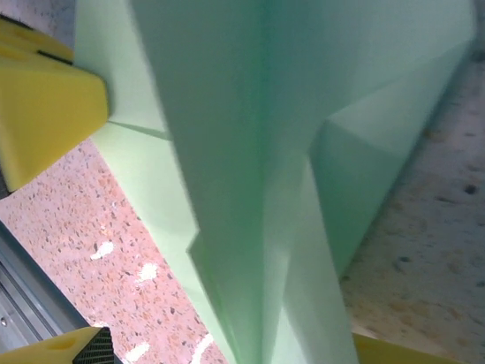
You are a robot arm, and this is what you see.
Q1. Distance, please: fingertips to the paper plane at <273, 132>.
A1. About 6.2 cm from the paper plane at <273, 132>.

